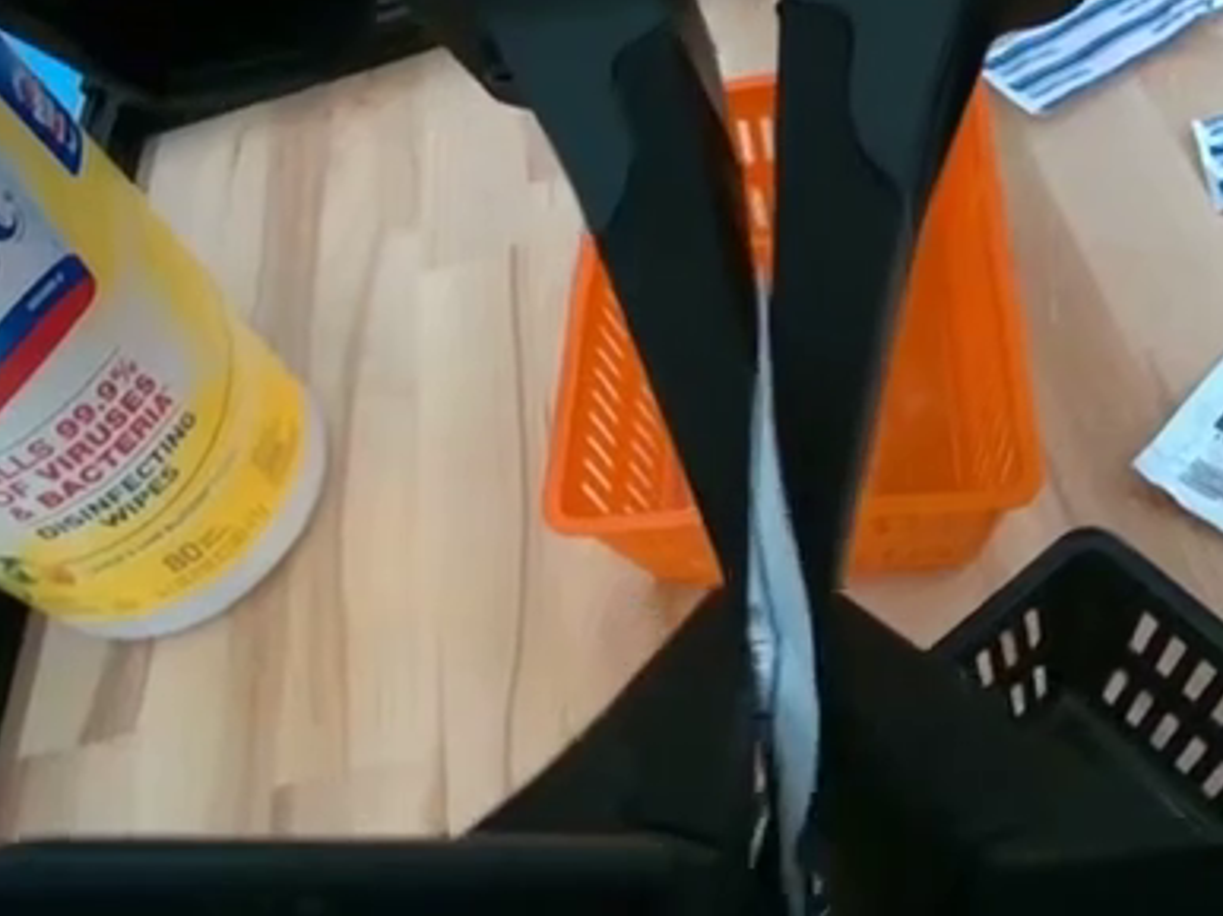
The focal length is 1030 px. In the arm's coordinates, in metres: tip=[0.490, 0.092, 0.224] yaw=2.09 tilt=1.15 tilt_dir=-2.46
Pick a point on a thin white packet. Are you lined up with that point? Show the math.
Thin white packet: pixel (771, 625)
Spot straight below the gripper: (779, 638)
Gap right in the image: about 0.003 m
Gap up in the image: about -0.010 m
Image right, in the arm's axes = (cos(yaw), sin(yaw)) = (cos(2.09), sin(2.09)) = (-0.496, 0.868)
Image up, in the arm's axes = (-sin(yaw), cos(yaw)) = (-0.868, -0.496)
Move = gap right * image right + gap up * image up = 0.003 * (-0.496, 0.868) + (-0.010) * (-0.868, -0.496) = (0.007, 0.008) m
New position = tip + move = (0.490, 0.092) + (0.007, 0.008) = (0.497, 0.100) m
Distance to move = sqrt(0.007^2 + 0.008^2) = 0.011 m
Lined up (within 0.02 m)? 0.011 < 0.02, so yes
